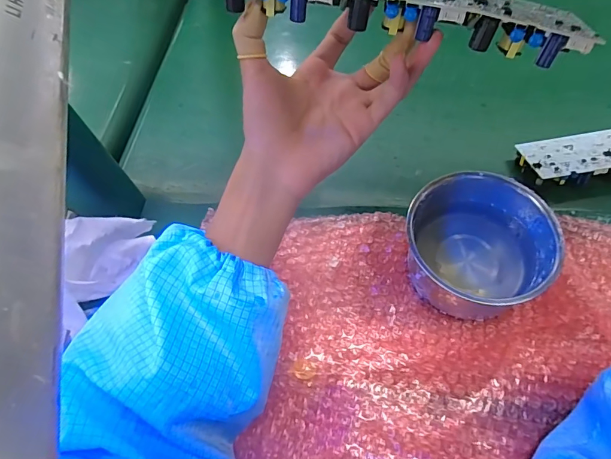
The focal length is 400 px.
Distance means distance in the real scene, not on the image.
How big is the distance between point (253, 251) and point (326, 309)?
0.100m

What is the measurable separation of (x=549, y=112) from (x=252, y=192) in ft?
1.389

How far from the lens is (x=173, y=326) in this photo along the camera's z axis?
0.262 m

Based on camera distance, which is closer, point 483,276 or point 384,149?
point 483,276

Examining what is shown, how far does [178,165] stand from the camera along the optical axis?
502 mm

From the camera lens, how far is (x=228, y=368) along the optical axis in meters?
0.271

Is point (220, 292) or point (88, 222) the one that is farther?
point (88, 222)

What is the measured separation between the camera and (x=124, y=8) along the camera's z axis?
65.9 centimetres

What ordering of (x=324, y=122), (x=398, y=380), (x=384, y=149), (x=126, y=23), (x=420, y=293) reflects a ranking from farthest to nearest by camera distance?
1. (x=126, y=23)
2. (x=384, y=149)
3. (x=420, y=293)
4. (x=398, y=380)
5. (x=324, y=122)

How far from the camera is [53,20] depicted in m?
0.173

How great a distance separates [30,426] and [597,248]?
1.412 feet

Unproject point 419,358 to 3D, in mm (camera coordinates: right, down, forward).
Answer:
(96, 108, 338)

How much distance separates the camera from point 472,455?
0.977 feet

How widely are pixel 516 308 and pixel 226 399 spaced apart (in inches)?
10.28

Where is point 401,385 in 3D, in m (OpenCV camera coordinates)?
(0.079, 0.128, 0.331)

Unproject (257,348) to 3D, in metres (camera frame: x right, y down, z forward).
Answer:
(-0.032, 0.078, 0.271)

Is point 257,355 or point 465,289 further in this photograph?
point 465,289

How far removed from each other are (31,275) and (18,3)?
0.393 ft

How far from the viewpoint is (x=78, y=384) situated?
10.34 inches

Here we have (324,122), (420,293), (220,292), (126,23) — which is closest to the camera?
(220,292)

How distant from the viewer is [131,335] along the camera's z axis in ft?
0.880

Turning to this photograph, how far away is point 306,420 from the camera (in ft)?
1.070

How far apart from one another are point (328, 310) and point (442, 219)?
0.458ft
